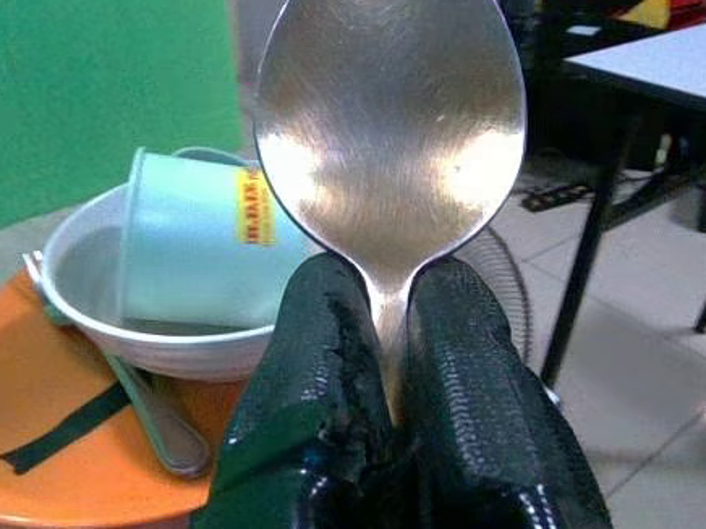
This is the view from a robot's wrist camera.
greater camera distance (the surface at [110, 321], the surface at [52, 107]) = surface at [52, 107]
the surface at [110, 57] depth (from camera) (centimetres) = 42.0
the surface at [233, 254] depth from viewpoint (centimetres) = 25.8
